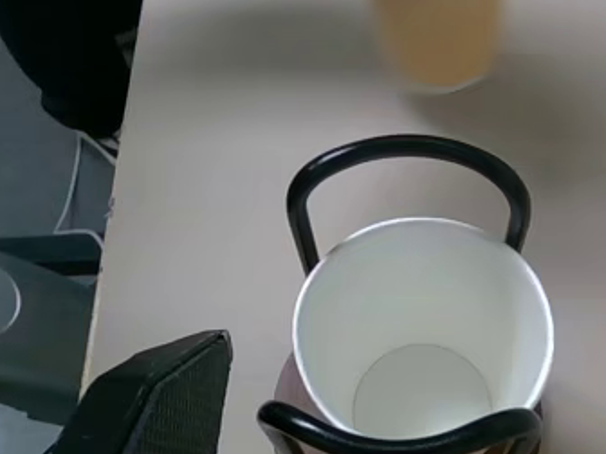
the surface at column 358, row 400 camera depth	0.277 meters
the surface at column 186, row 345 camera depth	0.096 meters
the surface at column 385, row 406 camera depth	0.275 meters
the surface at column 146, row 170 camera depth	0.346 meters
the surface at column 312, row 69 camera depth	0.366 meters
